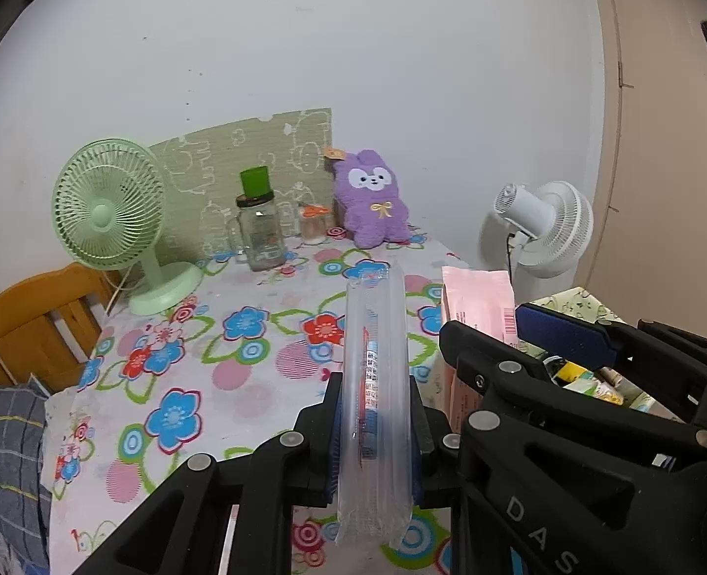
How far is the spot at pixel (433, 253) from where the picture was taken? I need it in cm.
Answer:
Roughly 57.2 centimeters
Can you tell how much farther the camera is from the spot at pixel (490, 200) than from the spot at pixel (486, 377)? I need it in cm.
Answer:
Roughly 74.3 centimeters
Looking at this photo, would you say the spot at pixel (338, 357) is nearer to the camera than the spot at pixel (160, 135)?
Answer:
Yes
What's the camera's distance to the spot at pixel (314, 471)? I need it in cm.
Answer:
Roughly 6.7 centimeters
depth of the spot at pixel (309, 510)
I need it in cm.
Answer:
Roughly 20.6 centimeters
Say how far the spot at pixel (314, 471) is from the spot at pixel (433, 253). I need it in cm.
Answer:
Roughly 54.3 centimeters
